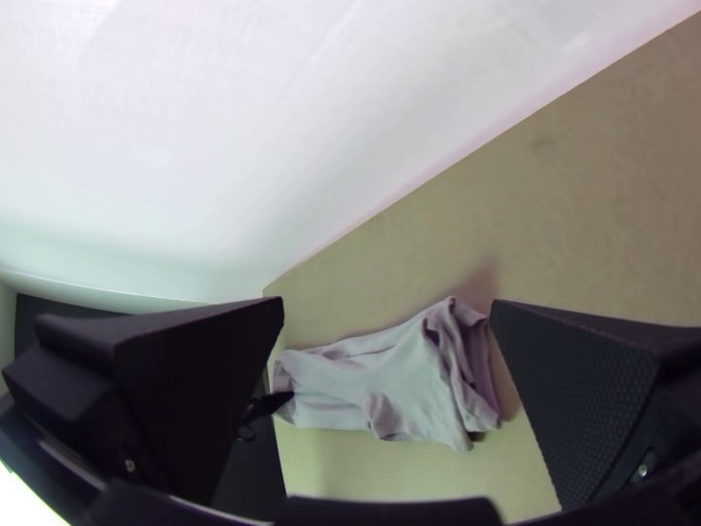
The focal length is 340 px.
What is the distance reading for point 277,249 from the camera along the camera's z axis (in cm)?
75.0

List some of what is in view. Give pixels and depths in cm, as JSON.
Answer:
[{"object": "t-shirt", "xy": [419, 380], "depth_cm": 41.1}]

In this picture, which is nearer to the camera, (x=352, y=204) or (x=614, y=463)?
(x=614, y=463)

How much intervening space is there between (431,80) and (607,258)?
0.841ft

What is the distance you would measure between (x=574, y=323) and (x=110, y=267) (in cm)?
107.1

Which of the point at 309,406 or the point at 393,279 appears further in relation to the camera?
the point at 309,406

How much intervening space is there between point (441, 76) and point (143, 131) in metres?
0.36

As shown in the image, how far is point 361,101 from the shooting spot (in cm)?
34.0

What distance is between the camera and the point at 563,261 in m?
0.28

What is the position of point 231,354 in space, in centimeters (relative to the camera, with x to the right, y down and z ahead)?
(-3.1, 2.4, 8.1)

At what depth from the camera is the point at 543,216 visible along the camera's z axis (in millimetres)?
299

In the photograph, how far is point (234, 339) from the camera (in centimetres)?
8.2

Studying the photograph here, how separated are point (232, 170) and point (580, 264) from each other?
44.9cm

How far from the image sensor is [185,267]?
82.7 centimetres

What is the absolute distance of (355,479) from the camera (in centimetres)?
55.3

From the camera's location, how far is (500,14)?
222 mm

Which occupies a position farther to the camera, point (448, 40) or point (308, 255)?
point (308, 255)

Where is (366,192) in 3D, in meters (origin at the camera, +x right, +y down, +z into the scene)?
(0.025, -0.114, 0.534)
